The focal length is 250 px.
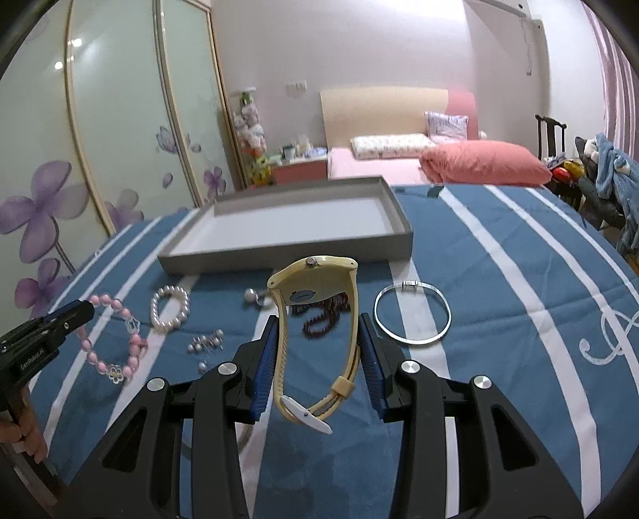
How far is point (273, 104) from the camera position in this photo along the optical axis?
190.4 cm

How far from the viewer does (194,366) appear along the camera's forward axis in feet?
0.603

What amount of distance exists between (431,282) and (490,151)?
1211 millimetres

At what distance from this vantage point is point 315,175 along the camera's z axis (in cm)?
194.8

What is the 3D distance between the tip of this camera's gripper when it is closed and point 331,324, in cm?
8.2

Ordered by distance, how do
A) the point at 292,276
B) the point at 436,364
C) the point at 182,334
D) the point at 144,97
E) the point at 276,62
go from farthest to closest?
1. the point at 276,62
2. the point at 144,97
3. the point at 182,334
4. the point at 436,364
5. the point at 292,276

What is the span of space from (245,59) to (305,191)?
219.3 cm

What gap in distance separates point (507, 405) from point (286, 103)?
2.382 metres

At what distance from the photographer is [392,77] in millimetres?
1688

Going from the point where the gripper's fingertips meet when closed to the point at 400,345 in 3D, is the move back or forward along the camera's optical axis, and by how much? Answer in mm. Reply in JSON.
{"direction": "forward", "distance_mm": 49}

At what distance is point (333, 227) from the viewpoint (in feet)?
1.132

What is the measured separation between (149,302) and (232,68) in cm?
239.4

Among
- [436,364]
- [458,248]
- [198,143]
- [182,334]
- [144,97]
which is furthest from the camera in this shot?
[198,143]

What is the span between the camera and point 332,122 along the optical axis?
1935 millimetres

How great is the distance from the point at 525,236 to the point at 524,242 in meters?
0.023

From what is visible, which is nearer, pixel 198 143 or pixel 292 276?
pixel 292 276

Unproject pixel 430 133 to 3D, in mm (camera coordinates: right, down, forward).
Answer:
(978, -1107, 1804)

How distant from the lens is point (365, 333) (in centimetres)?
10.0

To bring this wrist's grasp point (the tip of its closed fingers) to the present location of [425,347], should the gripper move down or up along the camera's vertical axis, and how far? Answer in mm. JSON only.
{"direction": "down", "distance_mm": 33}

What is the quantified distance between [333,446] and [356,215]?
30.8 centimetres

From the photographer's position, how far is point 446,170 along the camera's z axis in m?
1.024

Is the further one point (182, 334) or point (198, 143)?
point (198, 143)

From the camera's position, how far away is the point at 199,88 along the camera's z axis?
56.96 inches

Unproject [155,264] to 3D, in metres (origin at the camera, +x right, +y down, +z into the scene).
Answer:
(-0.269, 0.008, 0.342)

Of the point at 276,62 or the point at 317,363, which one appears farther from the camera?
the point at 276,62

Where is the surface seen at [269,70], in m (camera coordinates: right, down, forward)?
(-0.449, -1.705, 1.708)

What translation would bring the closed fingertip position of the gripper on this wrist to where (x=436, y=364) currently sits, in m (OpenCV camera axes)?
(0.087, 0.042, 0.028)
